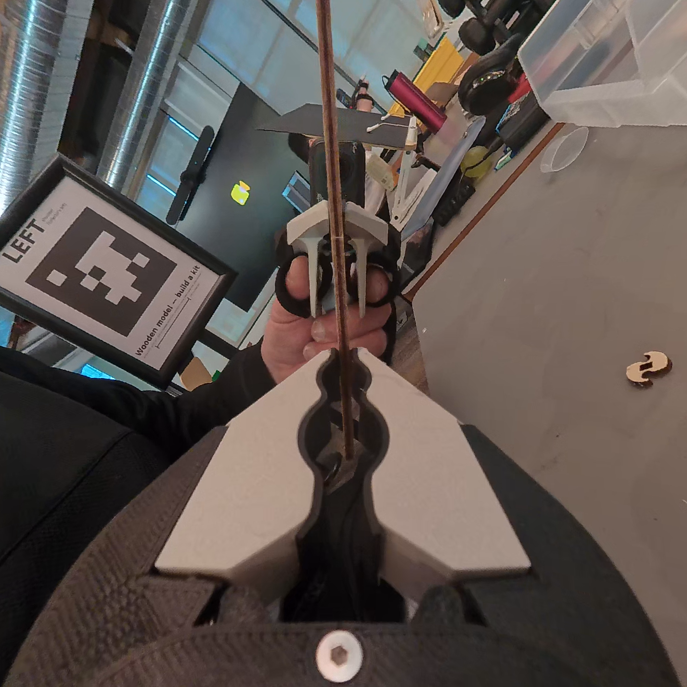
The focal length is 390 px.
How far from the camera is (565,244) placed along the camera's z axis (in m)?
0.33

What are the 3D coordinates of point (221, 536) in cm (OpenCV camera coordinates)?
(-2.1, 3.5, 6.5)

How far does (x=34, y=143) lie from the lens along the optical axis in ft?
9.95

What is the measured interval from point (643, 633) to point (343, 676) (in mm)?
44

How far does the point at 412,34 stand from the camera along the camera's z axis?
430.9 centimetres

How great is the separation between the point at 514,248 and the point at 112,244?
1.956ft

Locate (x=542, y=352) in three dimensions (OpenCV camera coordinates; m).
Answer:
(0.140, 0.010, 0.272)

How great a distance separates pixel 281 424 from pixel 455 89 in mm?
1593

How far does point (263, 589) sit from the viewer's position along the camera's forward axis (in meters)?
0.06

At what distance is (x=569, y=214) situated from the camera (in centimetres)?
35.4

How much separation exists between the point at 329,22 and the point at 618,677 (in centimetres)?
14.2

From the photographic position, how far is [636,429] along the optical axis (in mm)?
181

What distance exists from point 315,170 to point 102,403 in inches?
11.91

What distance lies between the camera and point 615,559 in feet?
0.50

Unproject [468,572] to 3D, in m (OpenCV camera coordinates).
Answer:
(0.021, 0.038, 0.059)

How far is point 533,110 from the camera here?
53.2 centimetres

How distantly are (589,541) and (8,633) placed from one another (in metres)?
0.28

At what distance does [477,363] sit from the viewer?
1.089 feet
